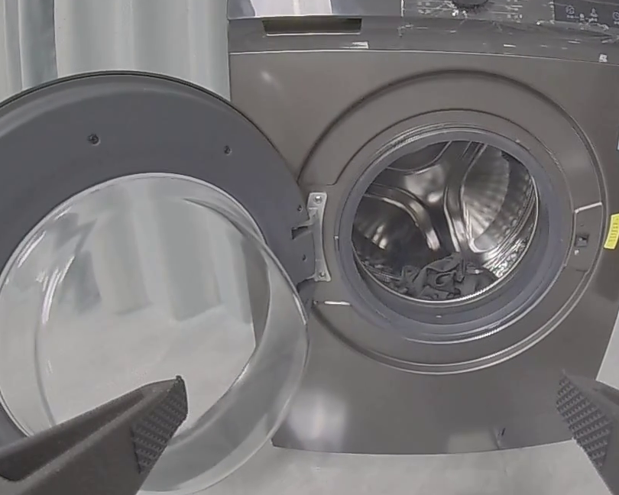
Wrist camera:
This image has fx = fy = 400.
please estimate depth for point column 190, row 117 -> 343 mm.
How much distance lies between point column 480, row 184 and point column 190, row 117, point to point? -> 644 mm.
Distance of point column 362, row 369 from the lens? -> 641 mm.
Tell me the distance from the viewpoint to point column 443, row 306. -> 651 mm.
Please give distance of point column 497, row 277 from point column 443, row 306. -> 157 mm.
